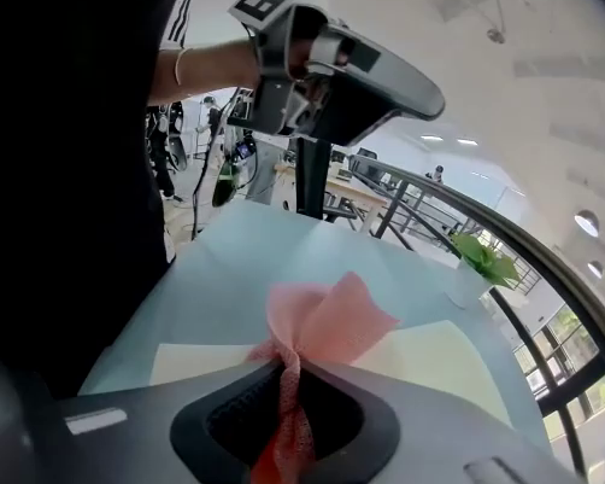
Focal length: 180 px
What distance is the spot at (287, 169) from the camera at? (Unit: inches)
Estimated at 45 in.
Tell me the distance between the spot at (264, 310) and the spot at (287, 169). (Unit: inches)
Just about 43 in.
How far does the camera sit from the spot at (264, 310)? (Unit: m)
It's about 0.20 m away.
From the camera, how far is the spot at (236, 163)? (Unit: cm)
Roughly 108 cm.
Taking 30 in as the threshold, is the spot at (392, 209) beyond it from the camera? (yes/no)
yes
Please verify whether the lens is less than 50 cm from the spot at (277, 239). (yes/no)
yes
